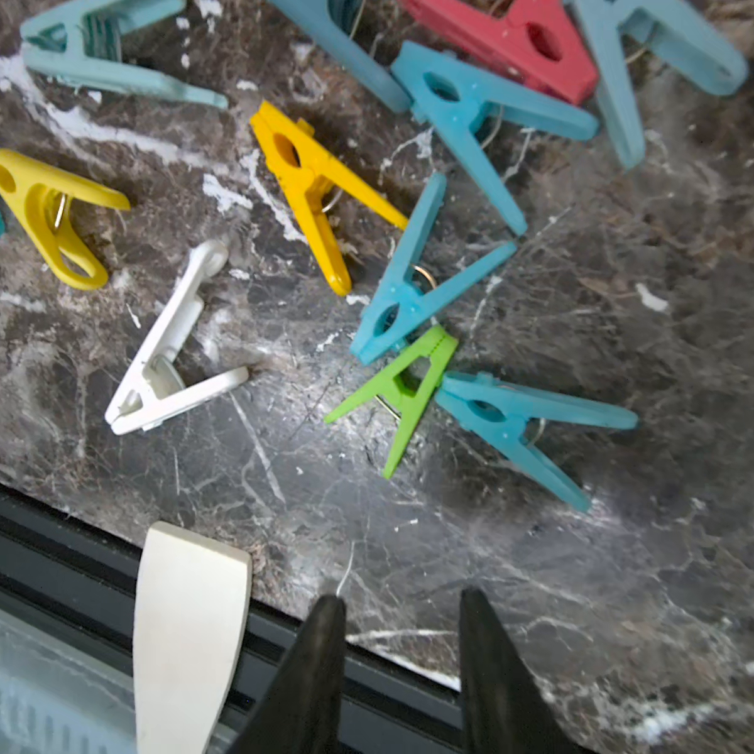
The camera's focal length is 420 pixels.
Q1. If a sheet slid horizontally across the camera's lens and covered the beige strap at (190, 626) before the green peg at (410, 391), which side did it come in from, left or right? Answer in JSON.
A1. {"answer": "left"}

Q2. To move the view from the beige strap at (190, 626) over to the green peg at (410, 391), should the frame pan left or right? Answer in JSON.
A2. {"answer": "right"}

